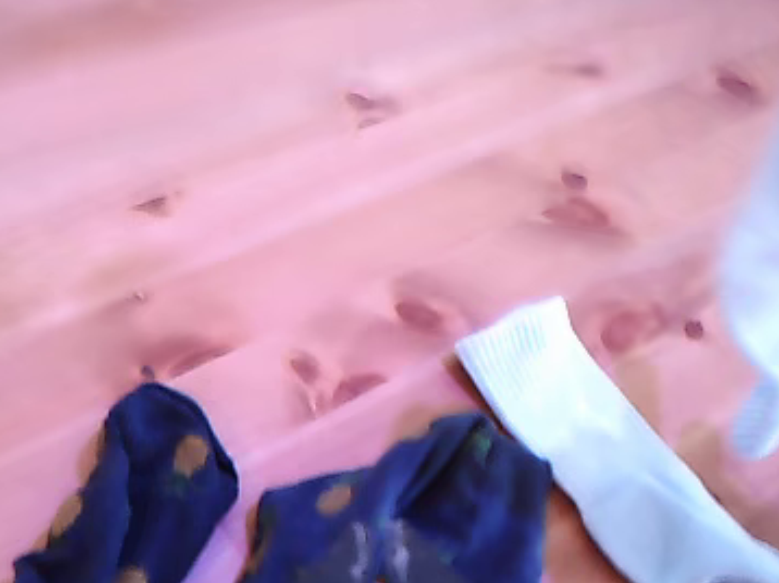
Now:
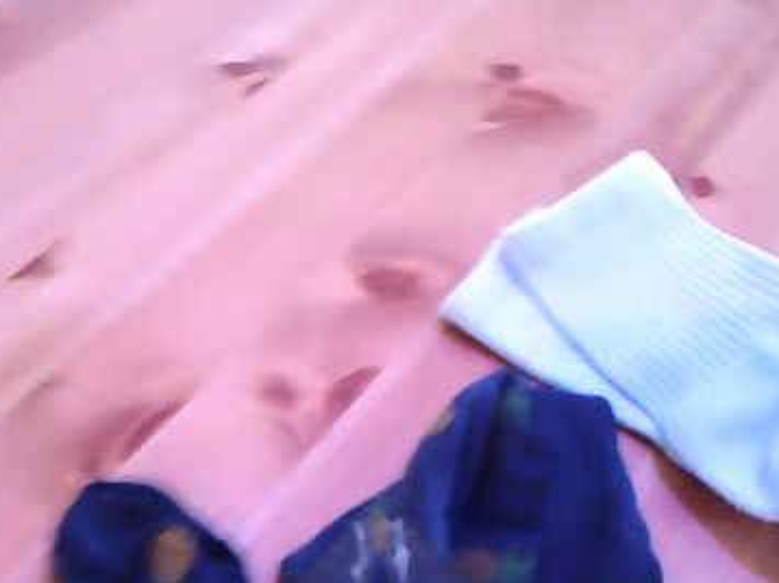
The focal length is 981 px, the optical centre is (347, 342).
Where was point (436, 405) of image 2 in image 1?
[418, 421]
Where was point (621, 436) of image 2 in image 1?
[552, 494]
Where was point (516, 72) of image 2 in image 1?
[582, 184]
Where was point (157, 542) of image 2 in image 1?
[185, 441]
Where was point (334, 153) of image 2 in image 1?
[413, 197]
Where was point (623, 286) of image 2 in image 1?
[597, 383]
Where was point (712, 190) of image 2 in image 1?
[701, 335]
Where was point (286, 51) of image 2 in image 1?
[403, 99]
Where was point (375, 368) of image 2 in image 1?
[383, 377]
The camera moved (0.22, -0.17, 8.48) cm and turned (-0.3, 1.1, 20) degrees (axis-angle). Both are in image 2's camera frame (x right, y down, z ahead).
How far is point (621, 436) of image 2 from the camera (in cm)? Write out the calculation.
Match in image 1: (552, 494)
Lens distortion: small
With the camera's turn undone = (552, 494) rotated by (0.3, -1.1, -20) degrees = (571, 413)
Shift in x = 571 - 621 = -50 px
Pixels from centre = 571 - 347 = 224 px
Depth = (focal length · move right - pixels from centre · move ahead) / shift = (981 · 0.22 - 224 · 8.48) / (-50) = (215.82 - 1899.52) / (-50) = -1683.7 / (-50) = 33.7 cm
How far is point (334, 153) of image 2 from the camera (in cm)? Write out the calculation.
Match in image 1: (413, 197)
Lens distortion: small
With the camera's turn undone = (413, 197) rotated by (0.3, -1.1, -20) degrees = (340, 181)
Shift in y = 181 - 153 = 28 px
Pixels from centre = 181 - 342 = -161 px
Depth = (focal length · move down - pixels from centre · move ahead) / shift = (981 · (-0.17) - (-161) · 8.48) / 28 = (-166.77 - (-1365.28)) / 28 = 1198.51 / 28 = 42.8 cm
